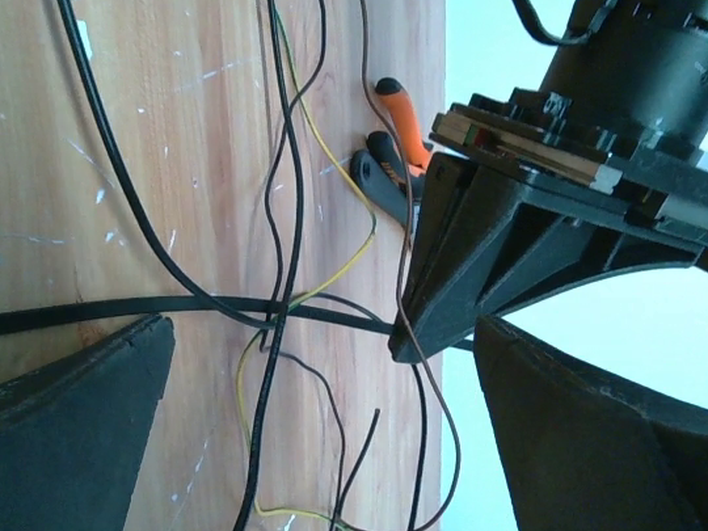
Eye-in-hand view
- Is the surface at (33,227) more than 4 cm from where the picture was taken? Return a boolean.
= True
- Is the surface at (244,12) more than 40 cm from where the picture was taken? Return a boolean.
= False
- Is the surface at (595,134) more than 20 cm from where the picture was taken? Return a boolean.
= False
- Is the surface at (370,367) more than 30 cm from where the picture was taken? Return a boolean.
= True
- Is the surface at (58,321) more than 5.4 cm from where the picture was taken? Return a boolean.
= True
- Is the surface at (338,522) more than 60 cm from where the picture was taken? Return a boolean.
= False
